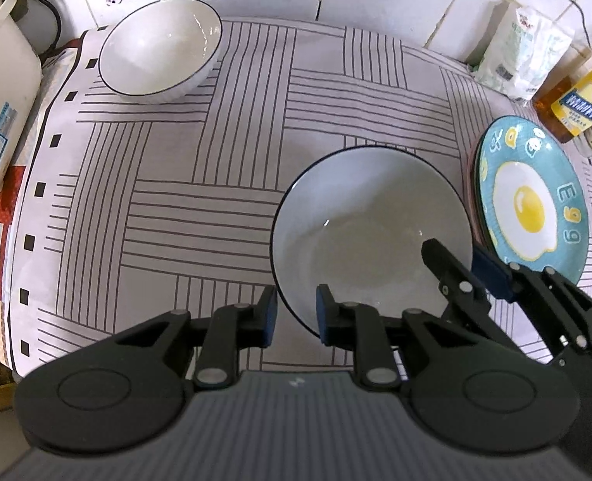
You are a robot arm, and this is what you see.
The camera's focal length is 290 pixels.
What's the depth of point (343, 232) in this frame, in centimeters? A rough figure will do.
18 centimeters
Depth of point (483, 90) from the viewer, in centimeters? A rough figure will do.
29 centimeters
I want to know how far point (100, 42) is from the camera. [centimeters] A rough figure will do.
24 centimeters
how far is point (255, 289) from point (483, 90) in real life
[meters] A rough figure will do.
0.38 meters
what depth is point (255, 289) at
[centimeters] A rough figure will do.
22 centimeters
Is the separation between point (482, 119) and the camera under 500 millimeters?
Yes
